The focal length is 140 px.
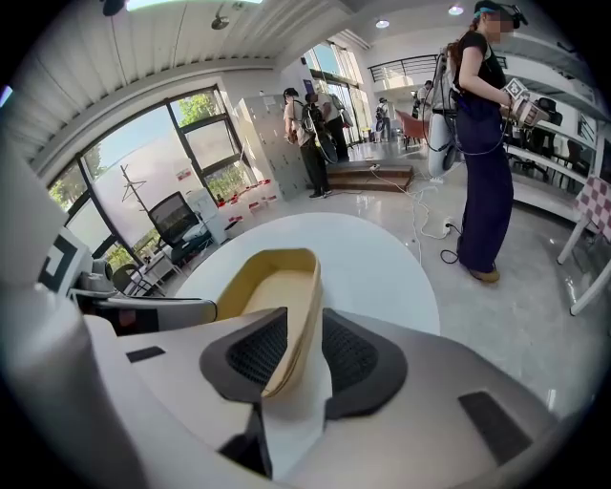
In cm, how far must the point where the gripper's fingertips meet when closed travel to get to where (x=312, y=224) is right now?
24.3

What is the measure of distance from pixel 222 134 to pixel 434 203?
10.963 ft

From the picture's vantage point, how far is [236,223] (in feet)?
6.283

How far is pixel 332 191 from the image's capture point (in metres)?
2.196

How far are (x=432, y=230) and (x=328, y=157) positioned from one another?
1420mm

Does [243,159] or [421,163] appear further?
[243,159]

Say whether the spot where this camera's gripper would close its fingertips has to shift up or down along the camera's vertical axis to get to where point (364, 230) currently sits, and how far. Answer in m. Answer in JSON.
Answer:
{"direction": "up", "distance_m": 0.073}

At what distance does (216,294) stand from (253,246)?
0.139 m

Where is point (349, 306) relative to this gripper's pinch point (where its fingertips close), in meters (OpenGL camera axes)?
(0.059, -0.025, -0.053)

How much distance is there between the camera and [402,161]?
5.995 feet

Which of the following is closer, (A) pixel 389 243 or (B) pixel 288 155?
(A) pixel 389 243

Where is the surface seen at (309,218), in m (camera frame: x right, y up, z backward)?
(0.008, 0.058, -0.360)

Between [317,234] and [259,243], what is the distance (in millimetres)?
148

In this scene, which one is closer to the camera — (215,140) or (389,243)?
(389,243)

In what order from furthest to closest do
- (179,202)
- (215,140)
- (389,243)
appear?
(215,140) > (179,202) > (389,243)

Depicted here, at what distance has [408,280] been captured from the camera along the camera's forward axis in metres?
0.156

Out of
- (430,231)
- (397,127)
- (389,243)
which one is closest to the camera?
(389,243)

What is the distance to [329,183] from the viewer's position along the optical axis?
89.33 inches

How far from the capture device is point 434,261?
30.68 inches

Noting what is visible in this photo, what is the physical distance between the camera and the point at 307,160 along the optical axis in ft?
5.965

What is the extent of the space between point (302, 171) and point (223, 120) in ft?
5.741

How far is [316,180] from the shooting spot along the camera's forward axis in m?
1.964

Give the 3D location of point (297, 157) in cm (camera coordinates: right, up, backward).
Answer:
(-16.3, 148.8, -233.5)

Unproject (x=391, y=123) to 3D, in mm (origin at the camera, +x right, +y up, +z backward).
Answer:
(2894, 3989, -3647)

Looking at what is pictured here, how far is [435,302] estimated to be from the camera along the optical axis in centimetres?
12.2

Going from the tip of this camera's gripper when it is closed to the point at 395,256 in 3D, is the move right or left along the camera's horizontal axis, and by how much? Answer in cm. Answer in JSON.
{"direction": "right", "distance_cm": 13.7}

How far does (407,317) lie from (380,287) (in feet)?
0.160
